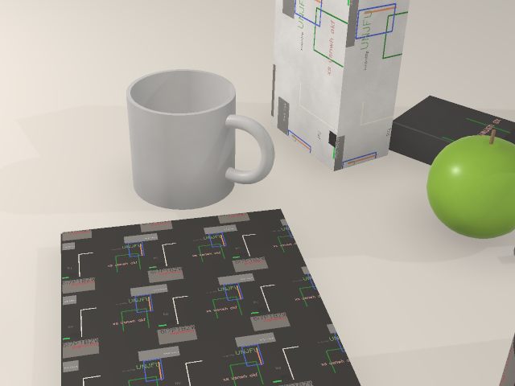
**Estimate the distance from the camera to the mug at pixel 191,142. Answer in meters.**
0.507

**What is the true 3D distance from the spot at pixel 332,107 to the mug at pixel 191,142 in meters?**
0.124

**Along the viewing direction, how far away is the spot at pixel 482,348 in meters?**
0.423

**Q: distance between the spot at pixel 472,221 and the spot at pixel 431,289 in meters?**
0.056

